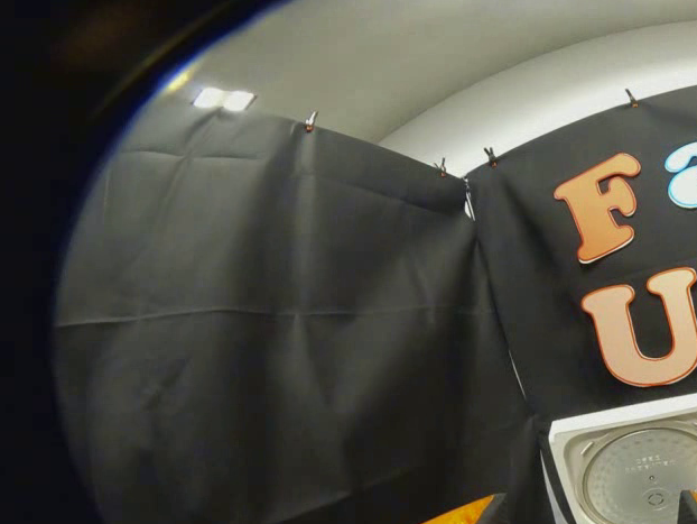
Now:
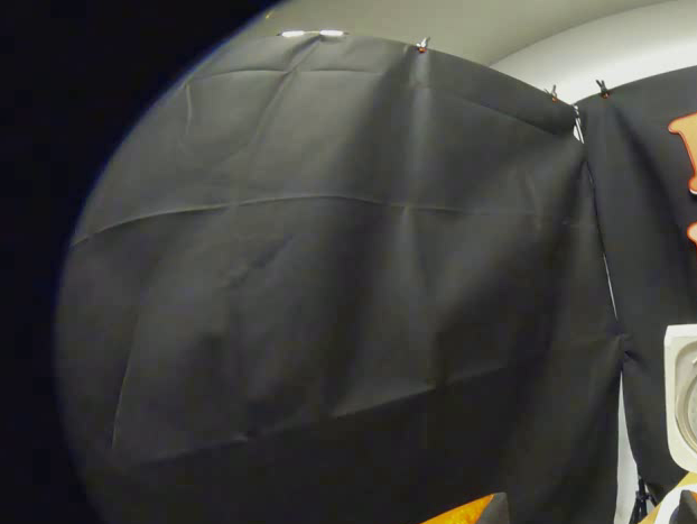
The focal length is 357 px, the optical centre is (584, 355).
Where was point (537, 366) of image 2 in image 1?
[451, 458]
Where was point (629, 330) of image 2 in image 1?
[540, 410]
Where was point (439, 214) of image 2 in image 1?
[331, 318]
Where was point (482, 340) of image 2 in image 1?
[390, 441]
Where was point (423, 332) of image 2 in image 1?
[330, 441]
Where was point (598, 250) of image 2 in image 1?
[497, 331]
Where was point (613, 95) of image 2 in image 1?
[501, 164]
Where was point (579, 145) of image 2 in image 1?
[470, 222]
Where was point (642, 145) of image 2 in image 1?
[531, 215]
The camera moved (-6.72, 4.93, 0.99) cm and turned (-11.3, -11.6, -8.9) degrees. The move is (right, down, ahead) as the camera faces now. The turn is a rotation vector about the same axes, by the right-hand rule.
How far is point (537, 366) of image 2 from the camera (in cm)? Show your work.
Same point in image 1: (451, 458)
Lens distortion: too large to triangulate
Depth by eye ≈ 89.6 cm
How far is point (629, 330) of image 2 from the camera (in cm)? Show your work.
Same point in image 1: (540, 410)
Lens distortion: too large to triangulate
Depth by eye ≈ 115.2 cm
